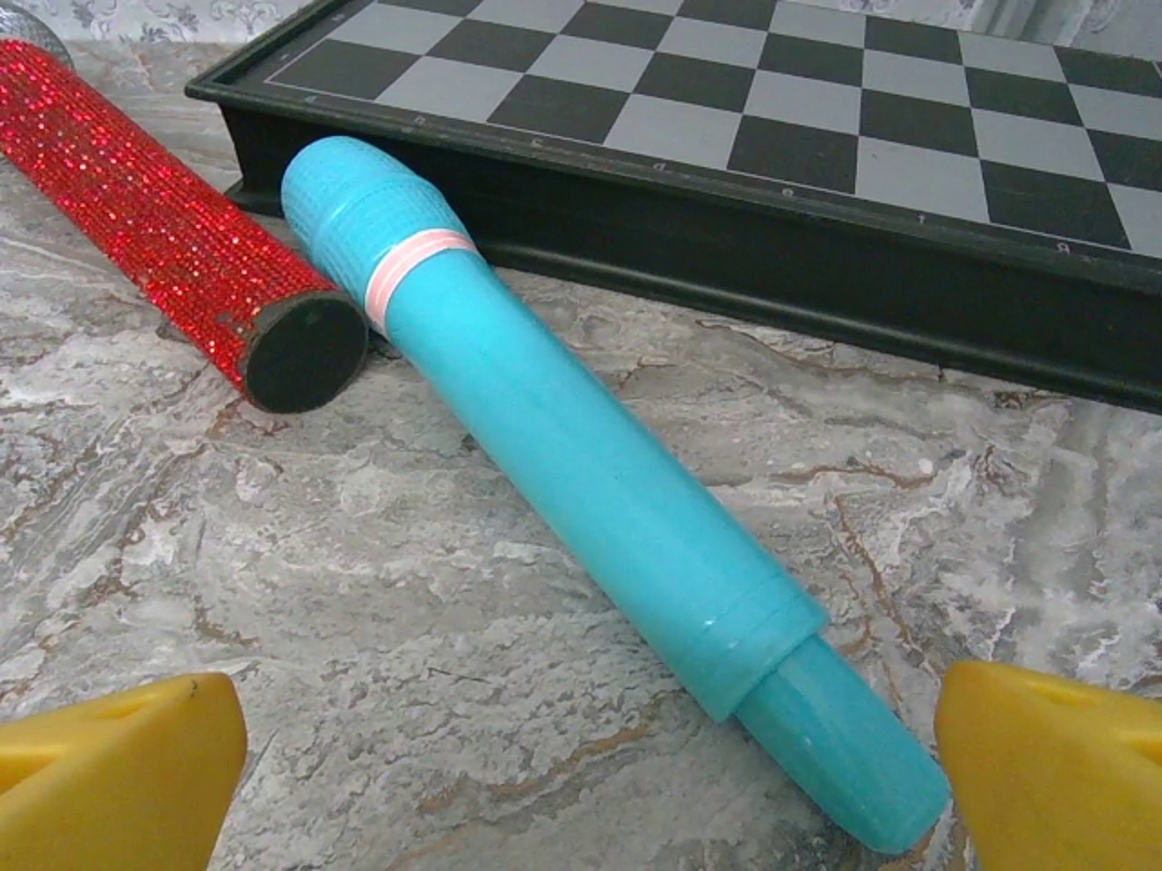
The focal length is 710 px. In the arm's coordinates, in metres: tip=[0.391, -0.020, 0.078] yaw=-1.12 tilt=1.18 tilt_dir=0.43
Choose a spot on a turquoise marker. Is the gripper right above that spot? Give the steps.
Turquoise marker: pixel (723, 616)
Spot straight below the gripper: (578, 824)
Offset right in the picture ≈ 0.028 m
Offset up in the picture ≈ 0.031 m
Picture right, in the arm's axes = (cos(yaw), sin(yaw)) = (cos(-1.12), sin(-1.12)) = (0.436, -0.900)
Picture up, in the arm's axes = (-sin(yaw), cos(yaw)) = (0.900, 0.436)
Move = offset right * picture right + offset up * picture up = 0.028 * (0.436, -0.900) + 0.031 * (0.900, 0.436) = (0.040, -0.012) m
Goal = tip + move = (0.391, -0.020) + (0.040, -0.012) = (0.431, -0.032) m
Length of the move = sqrt(0.040^2 + (-0.012)^2) = 0.042 m
Lined up (within 0.02 m)? 0.042 >= 0.02, so no
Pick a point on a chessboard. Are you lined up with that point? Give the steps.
Chessboard: pixel (950, 189)
Spot straight below the gripper: (578, 824)
Offset right in the picture ≈ 0.116 m
Offset up in the picture ≈ 0.167 m
Picture right, in the arm's axes = (cos(yaw), sin(yaw)) = (cos(-1.12), sin(-1.12)) = (0.436, -0.900)
Picture up, in the arm's axes = (-sin(yaw), cos(yaw)) = (0.900, 0.436)
Move = offset right * picture right + offset up * picture up = 0.116 * (0.436, -0.900) + 0.167 * (0.900, 0.436) = (0.201, -0.032) m
Goal = tip + move = (0.391, -0.020) + (0.201, -0.032) = (0.592, -0.052) m
Length of the move = sqrt(0.201^2 + (-0.032)^2) = 0.204 m
Lined up (within 0.02 m)? 0.204 >= 0.02, so no
